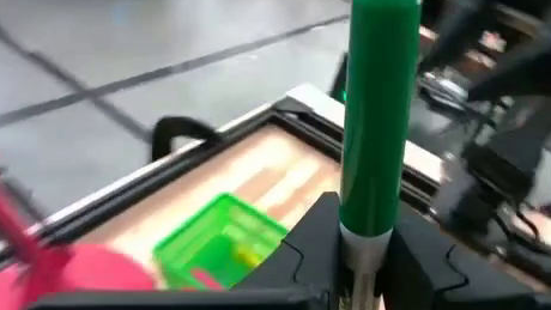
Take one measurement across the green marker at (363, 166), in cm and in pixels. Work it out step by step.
True size ≈ 1.1 cm
Edges: (342, 165), (401, 169)
Size in the image = √((401 − 342)² + (169 − 165)²) = 59 px
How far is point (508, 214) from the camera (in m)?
0.612
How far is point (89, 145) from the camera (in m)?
1.696
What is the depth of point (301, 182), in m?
0.583
